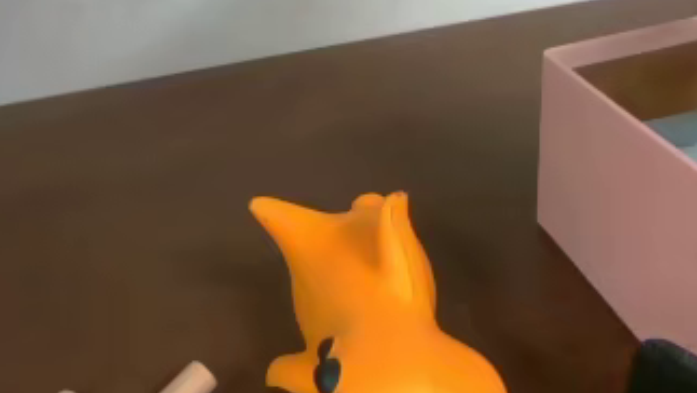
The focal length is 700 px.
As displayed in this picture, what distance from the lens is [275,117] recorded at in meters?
0.522

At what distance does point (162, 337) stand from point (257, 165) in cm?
15.5

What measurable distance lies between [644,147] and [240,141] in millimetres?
296

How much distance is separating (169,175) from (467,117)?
20.9cm

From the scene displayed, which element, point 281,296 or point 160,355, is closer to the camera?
point 160,355

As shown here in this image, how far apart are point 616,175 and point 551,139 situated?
53 millimetres

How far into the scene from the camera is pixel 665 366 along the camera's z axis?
3.58 inches

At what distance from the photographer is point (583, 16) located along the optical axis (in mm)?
616

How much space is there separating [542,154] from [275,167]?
0.180m

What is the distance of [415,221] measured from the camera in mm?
403

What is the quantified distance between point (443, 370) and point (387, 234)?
63 millimetres

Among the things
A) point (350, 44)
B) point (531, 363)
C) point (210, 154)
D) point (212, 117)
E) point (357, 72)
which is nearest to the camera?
point (531, 363)

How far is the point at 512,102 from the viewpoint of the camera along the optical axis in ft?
1.646

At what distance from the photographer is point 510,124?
476mm

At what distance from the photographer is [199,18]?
588mm

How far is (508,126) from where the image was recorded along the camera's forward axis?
47.7 cm

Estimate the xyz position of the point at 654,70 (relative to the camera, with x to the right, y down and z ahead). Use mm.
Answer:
(148, -62, 346)

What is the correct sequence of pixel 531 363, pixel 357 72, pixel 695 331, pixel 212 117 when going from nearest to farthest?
pixel 695 331 < pixel 531 363 < pixel 212 117 < pixel 357 72

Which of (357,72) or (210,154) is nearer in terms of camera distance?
(210,154)

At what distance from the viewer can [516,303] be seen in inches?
13.51

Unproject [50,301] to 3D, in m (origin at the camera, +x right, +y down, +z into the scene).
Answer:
(-0.163, 0.057, 0.377)

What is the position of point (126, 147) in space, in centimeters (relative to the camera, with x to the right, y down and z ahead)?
(-16.5, -3.6, 50.9)
